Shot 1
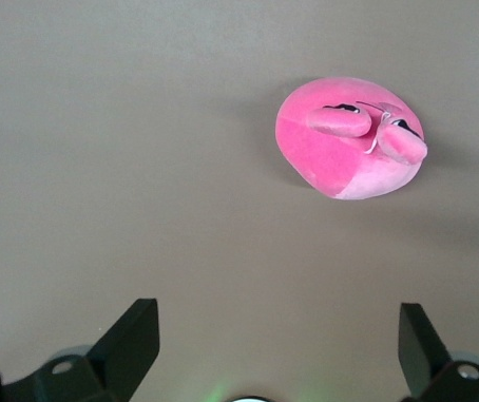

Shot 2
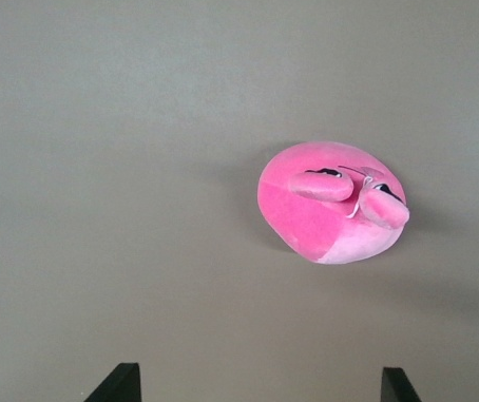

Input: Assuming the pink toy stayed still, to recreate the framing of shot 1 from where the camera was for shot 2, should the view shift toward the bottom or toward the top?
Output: toward the bottom
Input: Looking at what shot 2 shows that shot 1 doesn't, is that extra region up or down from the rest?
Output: up
